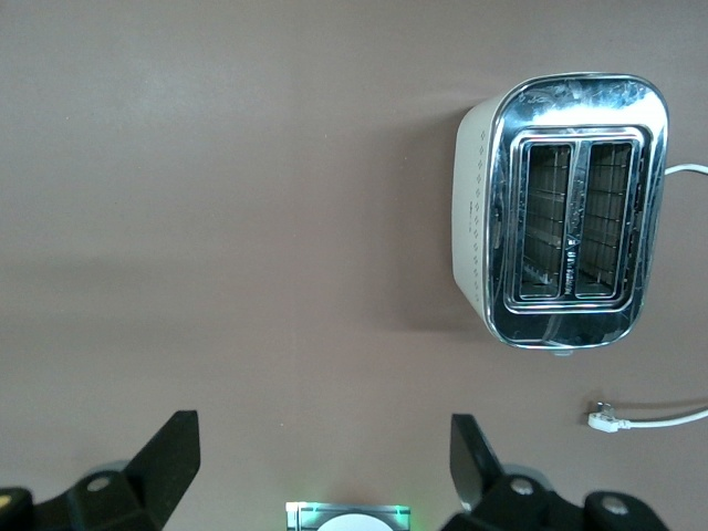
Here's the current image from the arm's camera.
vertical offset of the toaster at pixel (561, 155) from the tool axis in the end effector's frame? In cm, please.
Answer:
It's 13.4cm up.
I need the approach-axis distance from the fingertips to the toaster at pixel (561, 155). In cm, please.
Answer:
The toaster at pixel (561, 155): 23.6cm.
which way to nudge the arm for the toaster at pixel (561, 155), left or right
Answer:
Right, judging by the image.
